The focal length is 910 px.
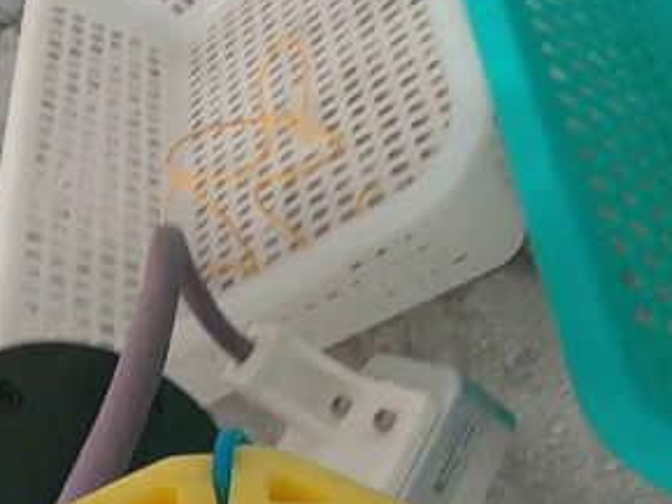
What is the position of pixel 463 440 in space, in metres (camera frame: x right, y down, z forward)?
(0.031, 0.047, 0.241)

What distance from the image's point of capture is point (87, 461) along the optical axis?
0.449 ft

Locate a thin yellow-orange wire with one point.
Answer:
[256, 166]

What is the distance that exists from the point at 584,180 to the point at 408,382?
7.4cm

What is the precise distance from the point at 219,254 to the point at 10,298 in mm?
114

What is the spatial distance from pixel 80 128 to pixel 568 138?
0.322 meters

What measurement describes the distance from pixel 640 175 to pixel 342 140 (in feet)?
0.647

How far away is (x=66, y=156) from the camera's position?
0.491 meters

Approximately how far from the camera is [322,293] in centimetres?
33.9

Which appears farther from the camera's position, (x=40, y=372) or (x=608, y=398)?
(x=608, y=398)

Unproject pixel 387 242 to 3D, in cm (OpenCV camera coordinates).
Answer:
(1.5, -0.3, 28.6)

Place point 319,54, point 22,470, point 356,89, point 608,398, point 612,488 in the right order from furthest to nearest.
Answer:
point 319,54
point 356,89
point 612,488
point 608,398
point 22,470

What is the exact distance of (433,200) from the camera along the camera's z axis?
0.909 ft

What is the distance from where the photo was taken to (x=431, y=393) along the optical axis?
240 mm

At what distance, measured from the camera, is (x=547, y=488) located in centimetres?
33.6

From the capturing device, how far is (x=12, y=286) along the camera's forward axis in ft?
1.401

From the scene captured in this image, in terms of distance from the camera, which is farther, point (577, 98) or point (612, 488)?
point (612, 488)

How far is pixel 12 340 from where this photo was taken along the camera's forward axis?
1.355 ft
